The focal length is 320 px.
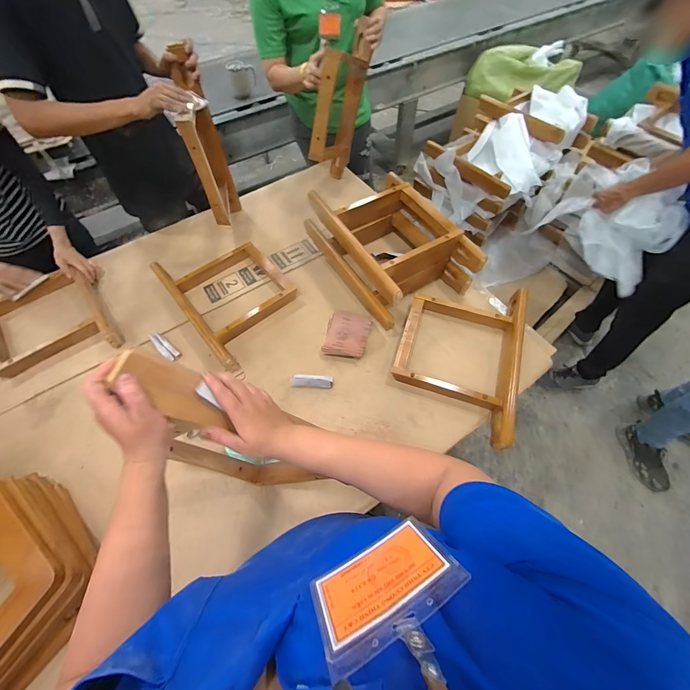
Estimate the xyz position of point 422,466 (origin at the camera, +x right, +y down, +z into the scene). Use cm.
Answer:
(9.4, 14.9, 38.9)

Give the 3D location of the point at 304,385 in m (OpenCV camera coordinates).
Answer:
(-0.112, 0.112, 0.884)

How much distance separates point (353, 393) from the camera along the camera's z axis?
34.72 inches

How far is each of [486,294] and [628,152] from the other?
1.078 metres

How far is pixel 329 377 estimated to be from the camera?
2.927ft

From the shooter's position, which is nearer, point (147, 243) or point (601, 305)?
point (147, 243)

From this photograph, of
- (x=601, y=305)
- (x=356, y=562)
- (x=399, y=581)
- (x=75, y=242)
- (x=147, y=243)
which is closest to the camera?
(x=399, y=581)

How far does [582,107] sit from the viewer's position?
154.5cm

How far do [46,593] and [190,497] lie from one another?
0.879ft

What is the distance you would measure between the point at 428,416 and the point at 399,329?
28.1 centimetres

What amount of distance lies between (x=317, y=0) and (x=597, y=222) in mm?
1227

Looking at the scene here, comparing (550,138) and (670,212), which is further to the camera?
(550,138)

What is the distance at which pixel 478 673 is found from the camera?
157 millimetres

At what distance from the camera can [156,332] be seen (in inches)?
39.39

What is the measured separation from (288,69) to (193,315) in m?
0.899

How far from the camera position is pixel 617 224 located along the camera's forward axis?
109.0 centimetres

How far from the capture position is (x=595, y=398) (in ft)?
4.912

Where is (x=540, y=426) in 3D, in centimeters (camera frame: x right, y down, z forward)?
(86.9, 36.2, 140.9)

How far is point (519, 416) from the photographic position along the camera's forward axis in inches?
57.37

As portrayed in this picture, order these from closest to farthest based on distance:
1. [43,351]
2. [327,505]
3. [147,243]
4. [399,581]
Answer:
[399,581]
[327,505]
[43,351]
[147,243]

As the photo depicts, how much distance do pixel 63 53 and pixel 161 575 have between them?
122.9cm

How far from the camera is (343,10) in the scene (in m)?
1.086

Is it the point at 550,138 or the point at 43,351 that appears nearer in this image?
the point at 43,351
